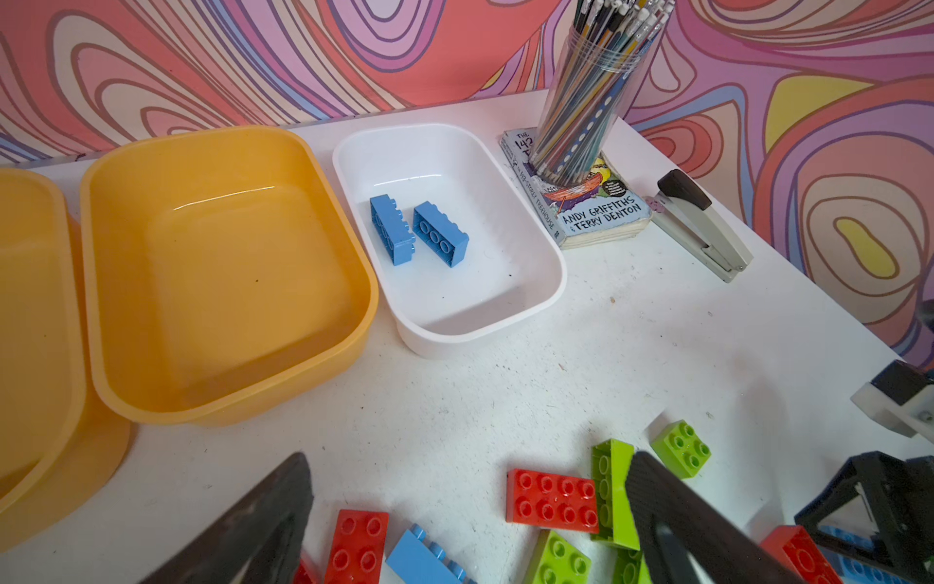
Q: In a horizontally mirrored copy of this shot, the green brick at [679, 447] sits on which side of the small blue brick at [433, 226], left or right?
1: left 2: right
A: 1
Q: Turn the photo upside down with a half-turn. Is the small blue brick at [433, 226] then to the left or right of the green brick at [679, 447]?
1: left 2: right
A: 2
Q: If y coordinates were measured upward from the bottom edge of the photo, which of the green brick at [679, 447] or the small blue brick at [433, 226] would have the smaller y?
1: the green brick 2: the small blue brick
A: 1
